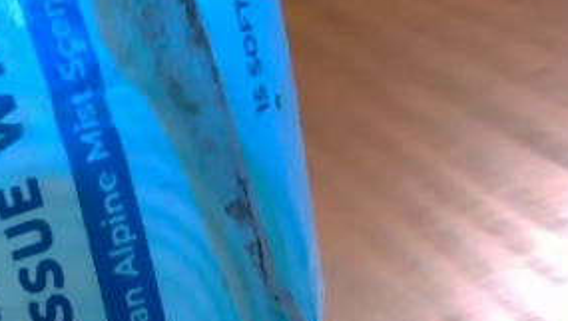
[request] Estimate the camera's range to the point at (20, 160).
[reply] around 59mm
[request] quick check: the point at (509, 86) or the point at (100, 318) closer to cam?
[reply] the point at (100, 318)
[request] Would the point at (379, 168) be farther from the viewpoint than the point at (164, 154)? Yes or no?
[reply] yes
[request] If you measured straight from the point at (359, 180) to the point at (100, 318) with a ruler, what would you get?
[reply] around 134mm
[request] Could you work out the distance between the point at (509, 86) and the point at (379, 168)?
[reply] around 41mm
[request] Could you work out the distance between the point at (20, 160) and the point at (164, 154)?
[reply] around 14mm
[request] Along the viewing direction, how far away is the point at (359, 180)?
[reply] around 188mm
